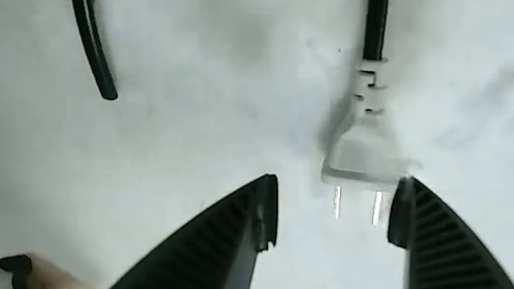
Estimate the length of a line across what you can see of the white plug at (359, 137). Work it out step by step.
True size ≈ 2.1 cm
Opposite edges: (336, 129), (397, 152)
Size in pixels = √((397 - 336)² + (152 - 129)²) = 65 px
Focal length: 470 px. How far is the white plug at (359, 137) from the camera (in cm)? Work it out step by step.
Distance from the camera = focal length · true size / size in pixels = 470 · 2.1 / 65 = 15.2 cm
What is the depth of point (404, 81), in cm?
14.0
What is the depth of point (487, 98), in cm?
14.1
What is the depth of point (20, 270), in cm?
18.8
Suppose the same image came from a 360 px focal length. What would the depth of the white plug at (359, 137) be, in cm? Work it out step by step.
Distance from the camera = focal length · true size / size in pixels = 360 · 2.1 / 65 = 11.6 cm
